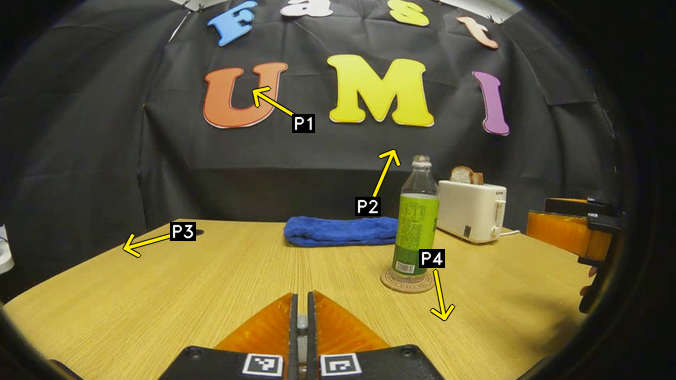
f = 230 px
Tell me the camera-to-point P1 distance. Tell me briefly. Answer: 64.3 centimetres, roughly.
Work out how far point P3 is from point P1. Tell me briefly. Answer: About 65.8 centimetres.
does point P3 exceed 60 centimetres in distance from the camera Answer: No.
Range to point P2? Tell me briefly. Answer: Estimated at 65.9 centimetres.
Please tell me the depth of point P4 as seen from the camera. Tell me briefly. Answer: It's about 20.3 centimetres away.
